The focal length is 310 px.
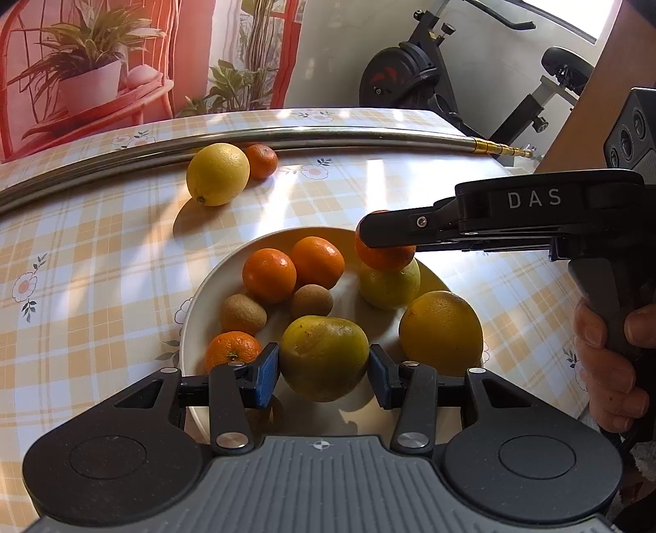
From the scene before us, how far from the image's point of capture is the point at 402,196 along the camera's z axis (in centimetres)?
33.3

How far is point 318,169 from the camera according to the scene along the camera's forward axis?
332 millimetres

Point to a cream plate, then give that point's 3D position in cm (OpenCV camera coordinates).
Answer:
[193, 320], at (-7.5, 2.5, 16.8)

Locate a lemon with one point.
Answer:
(217, 174)

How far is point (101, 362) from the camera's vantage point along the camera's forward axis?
159mm

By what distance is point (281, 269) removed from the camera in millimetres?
188

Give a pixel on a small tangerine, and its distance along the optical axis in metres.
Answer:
(261,161), 0.282 metres

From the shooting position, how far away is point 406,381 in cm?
9.8

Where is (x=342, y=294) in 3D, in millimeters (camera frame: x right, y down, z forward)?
(16, 12, 227)

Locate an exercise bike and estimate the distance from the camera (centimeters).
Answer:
(410, 78), 99.5 centimeters

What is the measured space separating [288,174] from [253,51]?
669 millimetres

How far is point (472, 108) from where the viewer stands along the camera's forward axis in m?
1.080

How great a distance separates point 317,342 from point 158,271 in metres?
0.153

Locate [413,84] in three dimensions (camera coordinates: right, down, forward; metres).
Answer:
(0.354, -0.746, 0.976)

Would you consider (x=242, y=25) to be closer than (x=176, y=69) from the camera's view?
No

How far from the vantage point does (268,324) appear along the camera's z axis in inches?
7.83

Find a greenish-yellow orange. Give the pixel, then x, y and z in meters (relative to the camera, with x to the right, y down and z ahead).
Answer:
(324,357), at (0.001, 0.033, 0.125)

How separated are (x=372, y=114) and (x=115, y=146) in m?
0.419

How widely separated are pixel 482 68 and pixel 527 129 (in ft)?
1.588

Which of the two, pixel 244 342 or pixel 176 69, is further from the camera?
pixel 176 69

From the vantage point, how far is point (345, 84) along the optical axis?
133.2 centimetres

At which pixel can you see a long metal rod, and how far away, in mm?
(287,135), 324 mm

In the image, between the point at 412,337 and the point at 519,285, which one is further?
the point at 519,285
